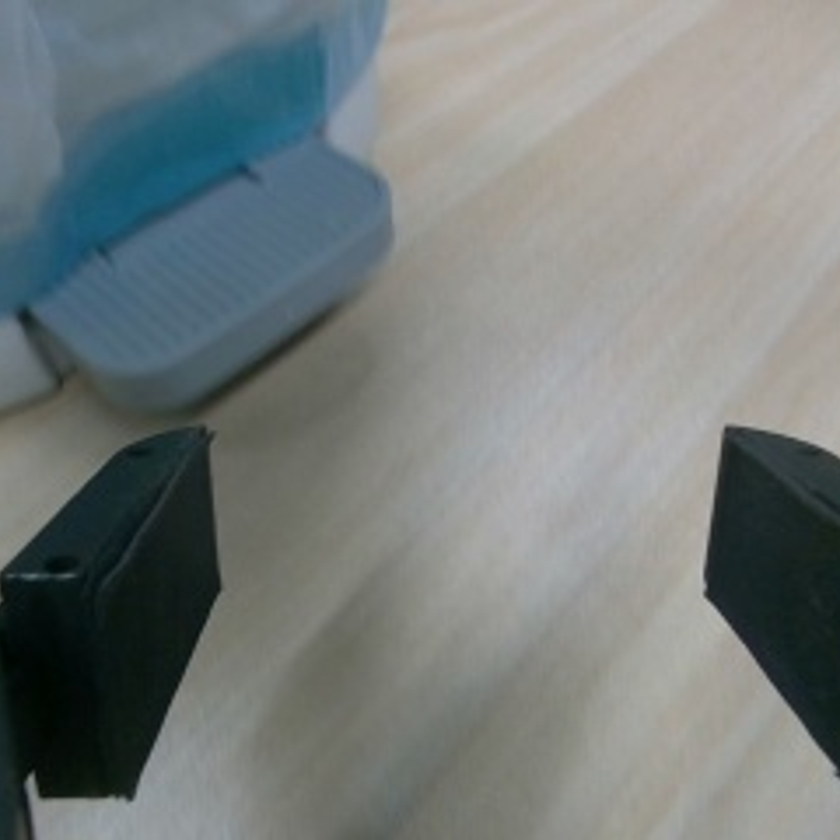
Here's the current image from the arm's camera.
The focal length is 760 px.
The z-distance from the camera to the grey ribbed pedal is 141 mm.
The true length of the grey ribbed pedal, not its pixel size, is 70 mm.
